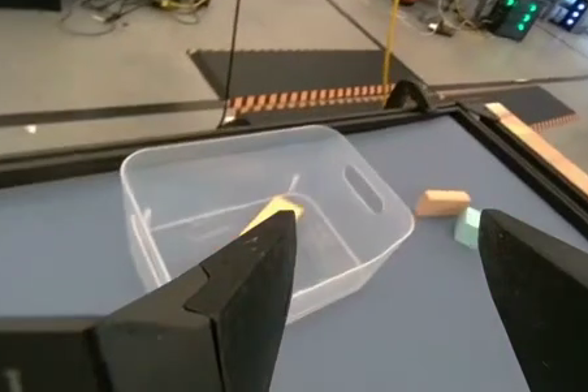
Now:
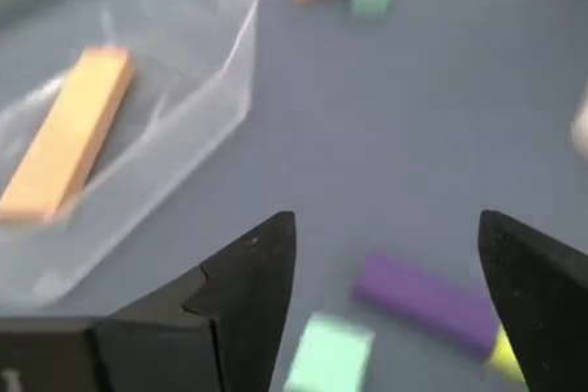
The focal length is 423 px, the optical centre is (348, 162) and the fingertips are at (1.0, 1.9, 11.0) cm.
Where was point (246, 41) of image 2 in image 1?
[396, 247]
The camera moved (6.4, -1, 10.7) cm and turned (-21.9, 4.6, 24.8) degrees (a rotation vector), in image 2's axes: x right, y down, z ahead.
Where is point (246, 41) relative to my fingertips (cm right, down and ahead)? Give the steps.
Match in image 1: (396, 247)
Lens distortion: small
Corrected for the turn = (396, 247) rotated by (21.9, -4.6, -24.8) degrees = (359, 67)
Shift in x = 359 - 246 = 113 px
Pixels from centre = 359 - 348 = 11 px
Depth = (focal length * move right - pixels from centre * move ahead) / shift = (423 * 6.4 - 11 * 10.7) / 113 = (2707.2 - 117.7) / 113 = 2589.5 / 113 = 22.9 cm
Right of the camera = (x - centre x) * depth / focal length = (246 - 348) * 22.9 / 423 = -5.5 cm
Down from the camera = (y - centre y) * depth / focal length = (41 - 162) * 22.9 / 423 = -6.6 cm
From the fingertips = (right, down, depth) - fingertips = (-5.5, -6.6, 22.9) - (1.0, 1.9, 11.0) = (-6.5, -8.5, 11.9) cm
Between the fingers? no
